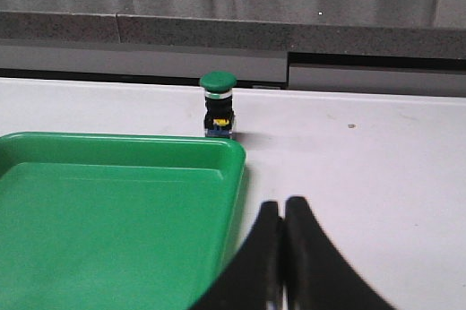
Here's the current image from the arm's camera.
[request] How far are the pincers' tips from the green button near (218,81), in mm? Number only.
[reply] 342
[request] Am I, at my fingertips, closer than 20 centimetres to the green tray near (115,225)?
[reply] No
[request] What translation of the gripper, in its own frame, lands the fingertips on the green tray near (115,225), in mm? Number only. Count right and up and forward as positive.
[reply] [-143, -148, 216]
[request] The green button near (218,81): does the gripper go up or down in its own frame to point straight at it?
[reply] down
